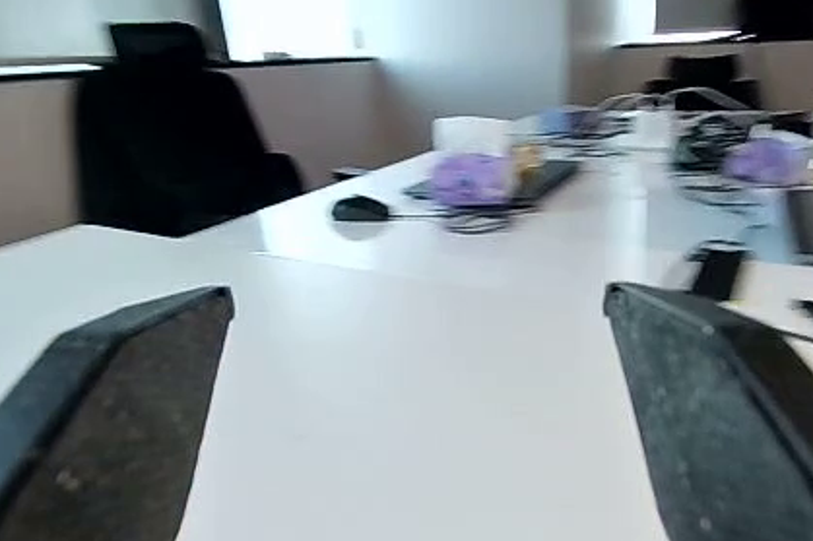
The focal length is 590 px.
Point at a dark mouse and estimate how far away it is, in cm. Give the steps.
Location: (357, 208)
Edges: (332, 209), (389, 209)
Apparent span = 389 - 332 = 57 px
Real span ≈ 8.1 cm
Depth = focal length * real span / apparent span = 590 * 8.1 / 57 = 83.8 cm
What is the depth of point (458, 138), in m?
0.859
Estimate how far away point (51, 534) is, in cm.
5.7
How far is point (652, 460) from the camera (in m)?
0.085
